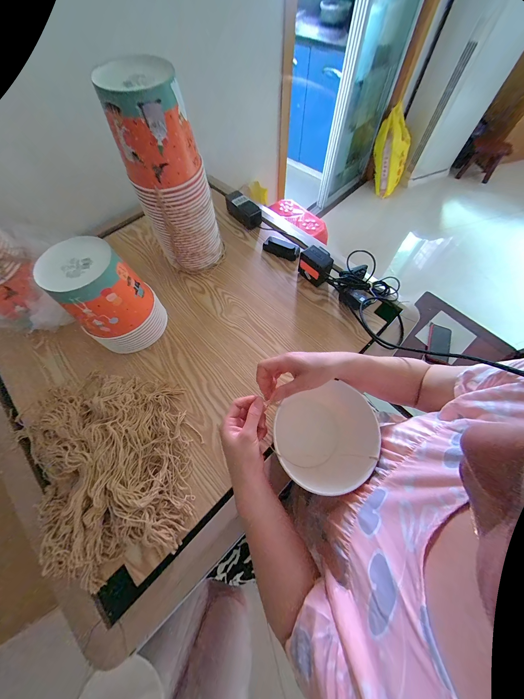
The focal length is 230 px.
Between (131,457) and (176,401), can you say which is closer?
(131,457)

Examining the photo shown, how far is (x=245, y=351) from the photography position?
1.802 ft

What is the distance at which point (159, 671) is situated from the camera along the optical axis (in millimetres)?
472

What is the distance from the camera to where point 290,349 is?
0.55 m

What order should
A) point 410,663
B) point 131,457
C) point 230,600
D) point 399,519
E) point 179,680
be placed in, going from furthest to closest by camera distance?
point 230,600, point 179,680, point 131,457, point 399,519, point 410,663

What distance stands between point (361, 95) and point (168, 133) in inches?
90.24

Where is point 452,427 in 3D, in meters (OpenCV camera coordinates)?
(0.230, 0.094, 0.277)

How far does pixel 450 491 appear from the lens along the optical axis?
23.0 cm

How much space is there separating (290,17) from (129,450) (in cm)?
158.4

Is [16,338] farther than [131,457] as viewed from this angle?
Yes

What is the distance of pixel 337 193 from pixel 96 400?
2.50 meters

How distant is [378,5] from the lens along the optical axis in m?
1.43

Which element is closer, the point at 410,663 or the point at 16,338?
the point at 410,663

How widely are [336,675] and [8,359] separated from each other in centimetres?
79.2

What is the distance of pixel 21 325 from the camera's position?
1.852ft

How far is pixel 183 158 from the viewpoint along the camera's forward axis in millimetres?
452

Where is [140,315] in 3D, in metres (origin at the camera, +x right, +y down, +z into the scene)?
(-0.263, -0.073, 0.495)

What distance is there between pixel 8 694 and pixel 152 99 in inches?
38.73

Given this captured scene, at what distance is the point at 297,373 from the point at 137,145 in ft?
1.59

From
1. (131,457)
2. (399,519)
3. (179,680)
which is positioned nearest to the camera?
(399,519)

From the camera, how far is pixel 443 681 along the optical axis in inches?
5.98

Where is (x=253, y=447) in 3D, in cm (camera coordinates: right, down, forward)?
(-1.2, 13.5, 31.7)

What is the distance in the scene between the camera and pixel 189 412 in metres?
0.49
